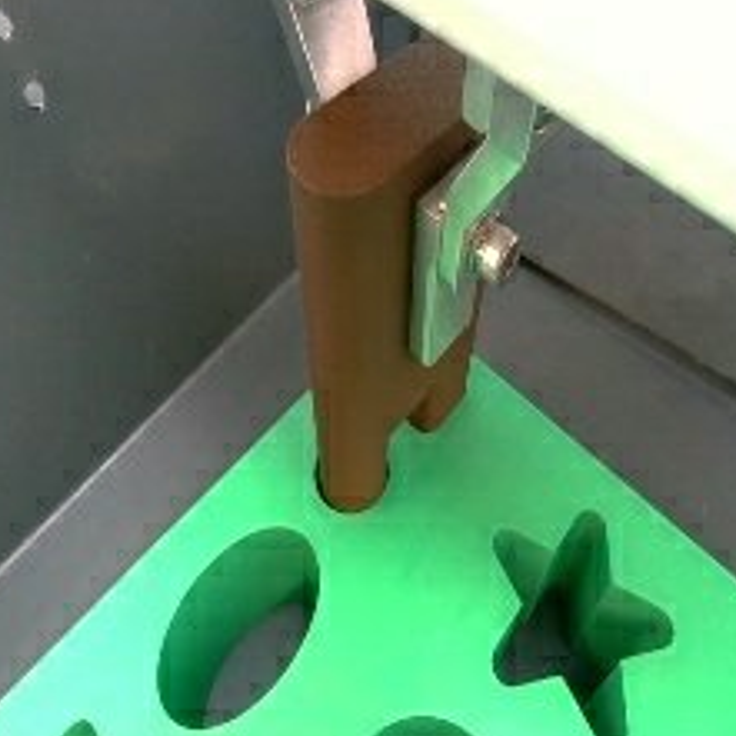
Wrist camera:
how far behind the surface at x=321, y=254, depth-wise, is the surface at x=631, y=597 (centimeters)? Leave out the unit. 4.1
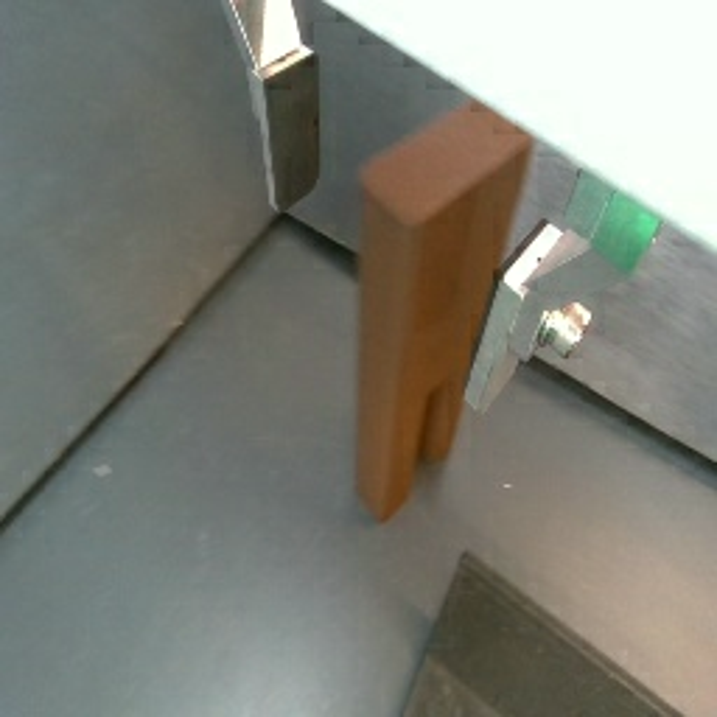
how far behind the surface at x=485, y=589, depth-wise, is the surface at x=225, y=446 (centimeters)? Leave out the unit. 7.1
